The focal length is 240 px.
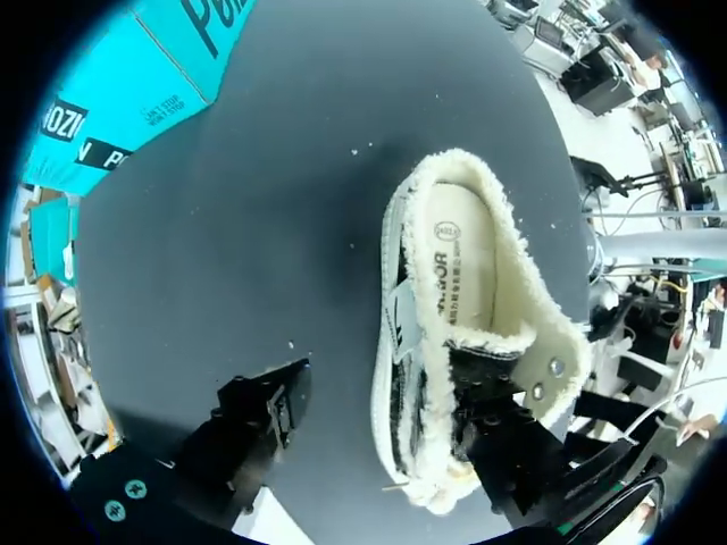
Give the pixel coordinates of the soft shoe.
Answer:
(466, 261)

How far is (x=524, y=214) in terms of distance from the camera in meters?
0.18

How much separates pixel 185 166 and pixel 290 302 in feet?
0.51

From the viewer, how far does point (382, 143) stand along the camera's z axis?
0.530ft

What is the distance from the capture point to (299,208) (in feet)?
0.52

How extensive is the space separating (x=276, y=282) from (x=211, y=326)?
68 mm

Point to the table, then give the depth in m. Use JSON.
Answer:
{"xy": [285, 170], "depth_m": 0.156}

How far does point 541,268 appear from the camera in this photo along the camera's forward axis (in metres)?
0.18

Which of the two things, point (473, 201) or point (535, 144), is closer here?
point (473, 201)

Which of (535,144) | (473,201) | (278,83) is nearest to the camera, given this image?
(473,201)

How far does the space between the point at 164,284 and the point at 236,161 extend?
4.74 inches

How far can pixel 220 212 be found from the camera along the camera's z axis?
15.3 centimetres

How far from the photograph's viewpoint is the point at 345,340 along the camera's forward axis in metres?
0.17

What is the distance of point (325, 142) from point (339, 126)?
18 mm

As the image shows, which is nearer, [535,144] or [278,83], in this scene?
[278,83]

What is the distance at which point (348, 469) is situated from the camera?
17.0cm

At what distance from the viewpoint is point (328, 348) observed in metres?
0.17

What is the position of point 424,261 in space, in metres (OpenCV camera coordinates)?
(0.025, -0.008, 0.107)

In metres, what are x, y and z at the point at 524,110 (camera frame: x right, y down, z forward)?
(0.171, -0.186, 0.174)
